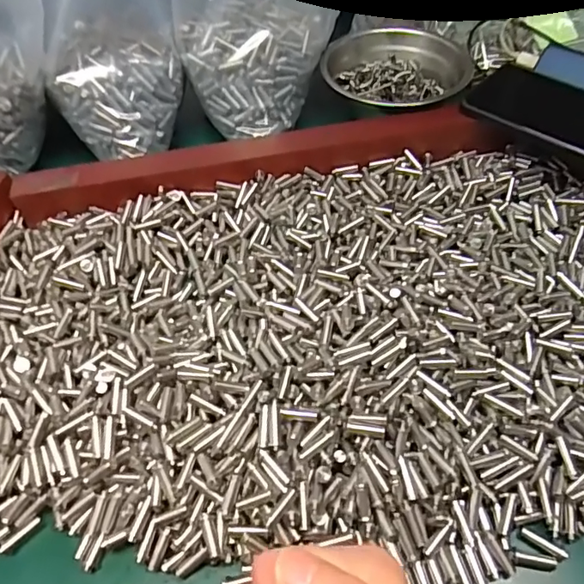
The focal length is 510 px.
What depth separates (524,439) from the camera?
0.269 metres

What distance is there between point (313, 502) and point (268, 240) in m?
0.188

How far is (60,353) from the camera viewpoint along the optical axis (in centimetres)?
30.5

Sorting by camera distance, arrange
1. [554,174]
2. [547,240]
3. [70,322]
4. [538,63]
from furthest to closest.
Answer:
[538,63], [554,174], [547,240], [70,322]

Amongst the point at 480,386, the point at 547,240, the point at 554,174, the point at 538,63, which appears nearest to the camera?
the point at 480,386

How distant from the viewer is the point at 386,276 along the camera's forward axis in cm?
32.3

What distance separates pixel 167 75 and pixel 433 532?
1.219 ft

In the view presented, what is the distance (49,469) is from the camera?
26.3 cm

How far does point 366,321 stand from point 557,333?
117mm

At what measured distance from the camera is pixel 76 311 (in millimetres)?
322

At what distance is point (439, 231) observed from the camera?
0.363 metres

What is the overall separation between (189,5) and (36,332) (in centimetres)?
26.9

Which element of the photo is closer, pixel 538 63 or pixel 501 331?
pixel 501 331

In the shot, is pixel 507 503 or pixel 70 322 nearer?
pixel 507 503

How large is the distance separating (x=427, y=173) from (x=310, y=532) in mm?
274

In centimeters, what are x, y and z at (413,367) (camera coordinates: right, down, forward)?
(6.5, 4.0, 27.4)

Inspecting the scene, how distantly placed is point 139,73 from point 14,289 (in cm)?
18.9

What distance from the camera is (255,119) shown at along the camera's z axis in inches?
16.35

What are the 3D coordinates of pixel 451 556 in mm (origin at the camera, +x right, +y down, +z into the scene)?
(74, 123, 237)

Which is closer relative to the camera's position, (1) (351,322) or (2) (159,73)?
(1) (351,322)

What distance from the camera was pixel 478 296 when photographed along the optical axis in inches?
12.65

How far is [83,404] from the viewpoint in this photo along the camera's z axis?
0.893 feet

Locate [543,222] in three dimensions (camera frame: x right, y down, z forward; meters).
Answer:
(0.179, -0.049, 0.363)
